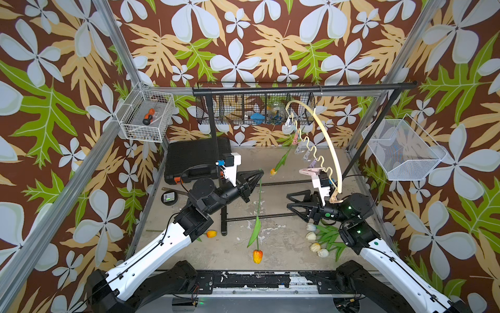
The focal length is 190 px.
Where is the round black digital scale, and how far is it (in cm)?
(171, 198), 97.6 cm
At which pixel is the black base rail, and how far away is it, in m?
(172, 282), 0.585 m
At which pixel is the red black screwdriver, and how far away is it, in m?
(148, 118), 0.813 m
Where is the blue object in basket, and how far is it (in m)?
(257, 117), 0.965 m
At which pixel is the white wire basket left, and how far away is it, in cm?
(145, 115), 81.5 cm
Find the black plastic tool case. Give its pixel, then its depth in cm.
(179, 167), 102.7 cm
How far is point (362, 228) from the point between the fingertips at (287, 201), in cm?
22.9
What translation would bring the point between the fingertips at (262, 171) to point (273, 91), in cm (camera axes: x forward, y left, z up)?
-8.9, -2.4, 21.9
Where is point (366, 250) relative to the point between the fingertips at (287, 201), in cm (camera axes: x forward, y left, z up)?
-9.9, -19.4, -11.5
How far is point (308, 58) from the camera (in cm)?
84.6
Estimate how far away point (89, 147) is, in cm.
65.2
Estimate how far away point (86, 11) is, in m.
0.65
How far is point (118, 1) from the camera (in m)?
0.70
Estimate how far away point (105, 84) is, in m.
0.73
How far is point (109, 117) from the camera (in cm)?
75.1
